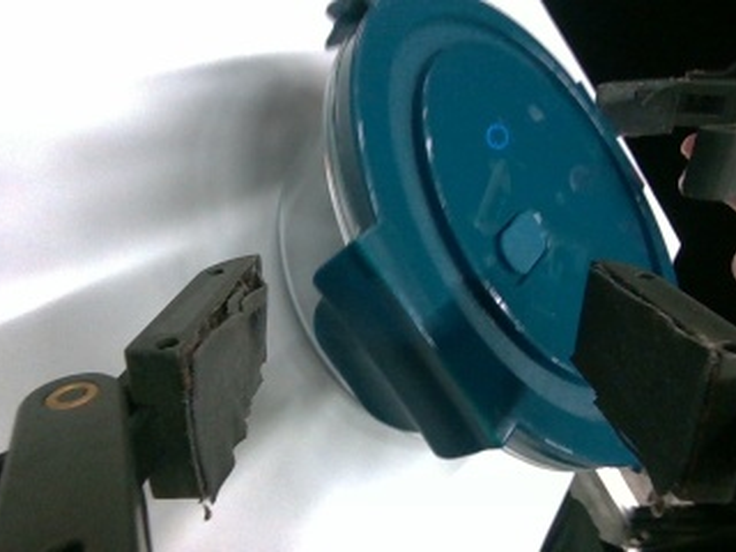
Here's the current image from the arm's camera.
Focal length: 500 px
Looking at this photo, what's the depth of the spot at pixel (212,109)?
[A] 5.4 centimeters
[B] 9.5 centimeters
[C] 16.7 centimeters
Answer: [C] 16.7 centimeters
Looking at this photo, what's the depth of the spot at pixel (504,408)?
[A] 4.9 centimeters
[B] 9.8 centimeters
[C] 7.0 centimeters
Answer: [B] 9.8 centimeters
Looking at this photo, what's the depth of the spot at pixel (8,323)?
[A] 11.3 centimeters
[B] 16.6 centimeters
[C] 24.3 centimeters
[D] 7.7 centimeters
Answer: [A] 11.3 centimeters
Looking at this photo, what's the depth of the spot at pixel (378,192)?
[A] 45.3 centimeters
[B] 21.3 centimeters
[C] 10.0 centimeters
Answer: [C] 10.0 centimeters
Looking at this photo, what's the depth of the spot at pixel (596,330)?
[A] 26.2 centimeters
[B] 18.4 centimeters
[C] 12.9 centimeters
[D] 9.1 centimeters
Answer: [D] 9.1 centimeters
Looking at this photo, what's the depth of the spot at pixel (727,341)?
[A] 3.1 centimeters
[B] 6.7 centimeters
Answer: [B] 6.7 centimeters
